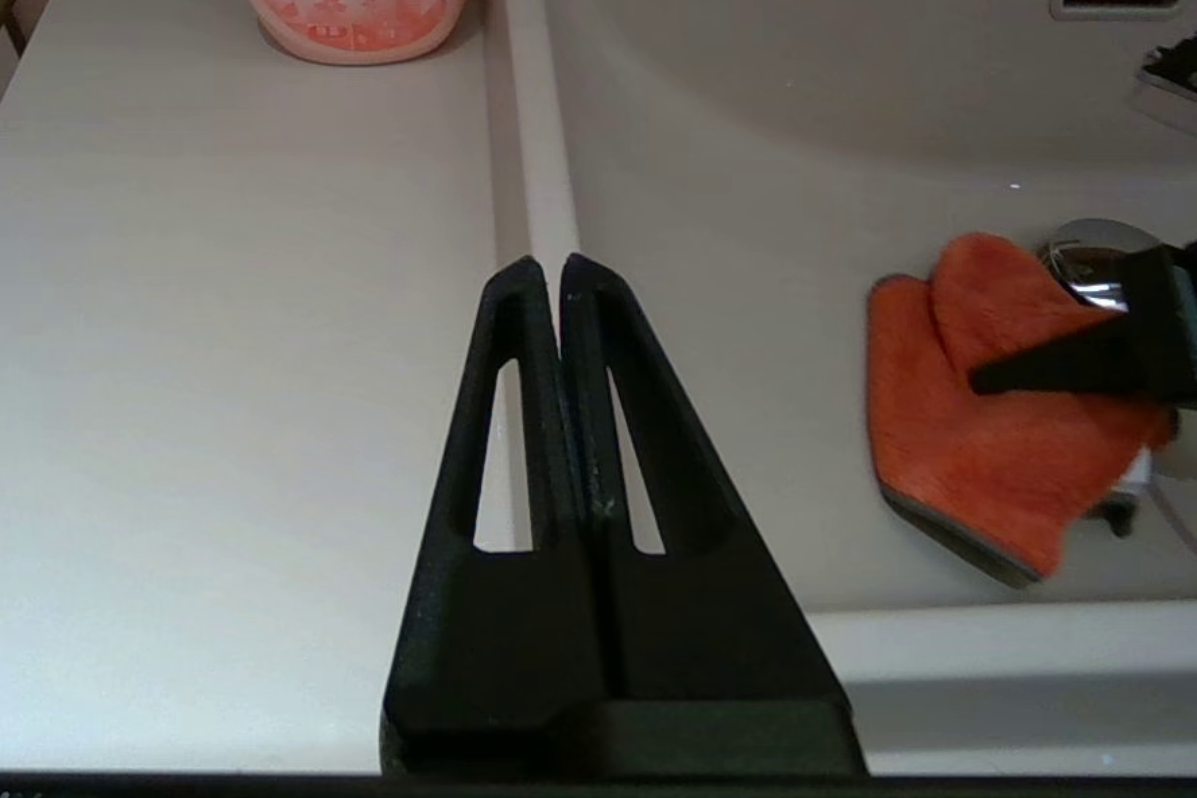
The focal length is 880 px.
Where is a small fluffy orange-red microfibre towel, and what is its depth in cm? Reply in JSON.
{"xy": [996, 464], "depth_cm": 35.4}
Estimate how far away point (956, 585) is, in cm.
34.6
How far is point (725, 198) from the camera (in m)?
0.468
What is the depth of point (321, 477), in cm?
31.5
